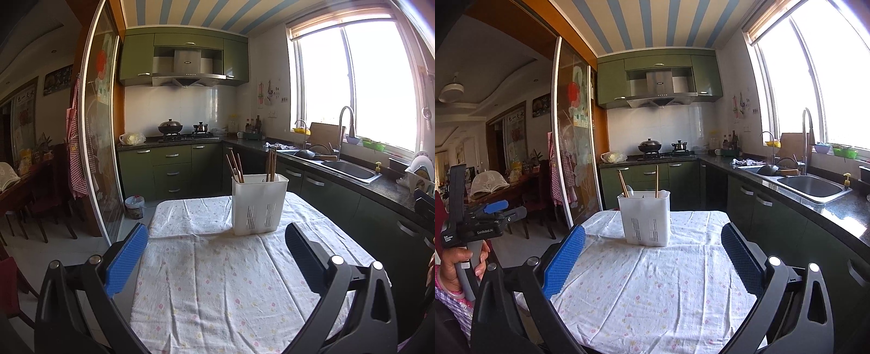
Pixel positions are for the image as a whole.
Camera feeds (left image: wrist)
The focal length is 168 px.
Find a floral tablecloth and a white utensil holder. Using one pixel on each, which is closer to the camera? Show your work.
Floral tablecloth: at (217, 286), depth ≈ 28.1 cm
White utensil holder: at (259, 204), depth ≈ 40.8 cm
Depths: 28.1 < 40.8
Answer: floral tablecloth
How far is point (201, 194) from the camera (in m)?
2.177
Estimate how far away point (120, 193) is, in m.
1.693
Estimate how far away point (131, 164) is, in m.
1.725
